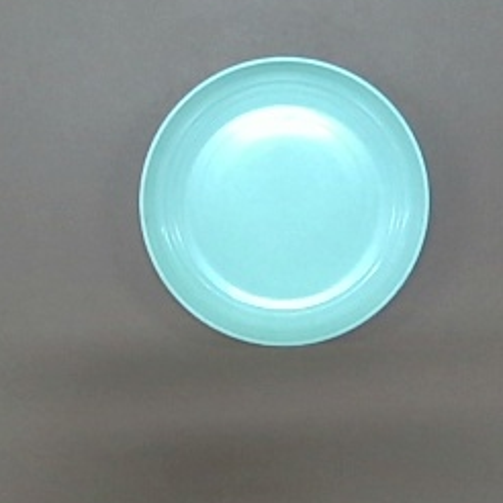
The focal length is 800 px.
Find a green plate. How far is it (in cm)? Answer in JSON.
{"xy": [285, 176], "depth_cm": 56.1}
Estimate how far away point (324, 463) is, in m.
0.593
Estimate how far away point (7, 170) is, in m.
0.567
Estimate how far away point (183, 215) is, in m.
0.560
